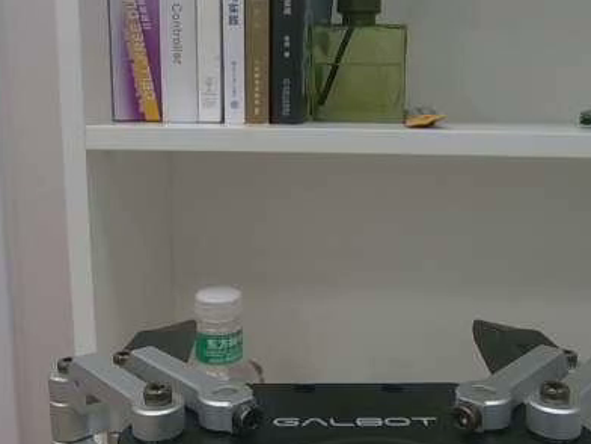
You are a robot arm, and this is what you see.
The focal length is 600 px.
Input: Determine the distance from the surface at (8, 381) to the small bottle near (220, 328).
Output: 42 cm
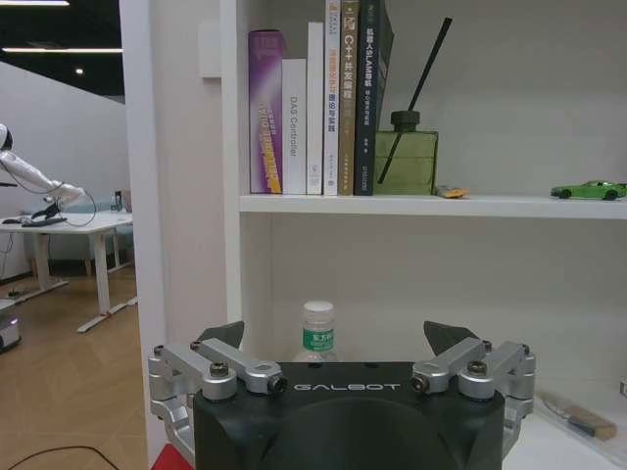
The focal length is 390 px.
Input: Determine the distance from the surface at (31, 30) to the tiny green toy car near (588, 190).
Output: 651 cm
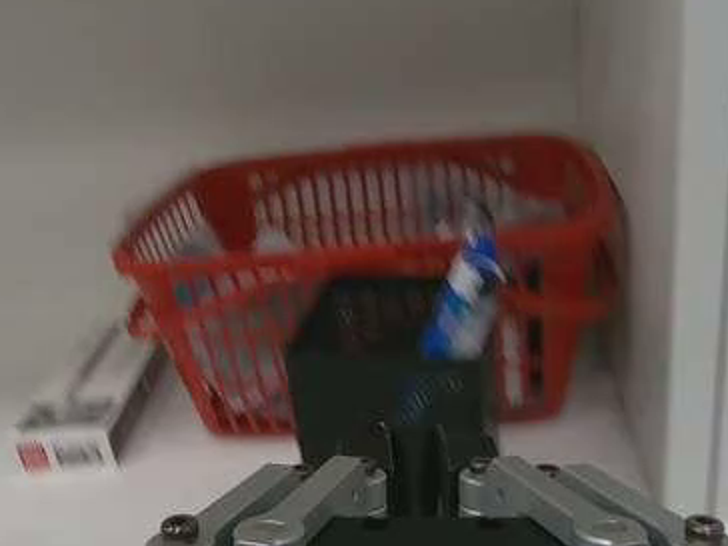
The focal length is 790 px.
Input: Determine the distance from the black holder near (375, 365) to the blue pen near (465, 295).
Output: 4 cm
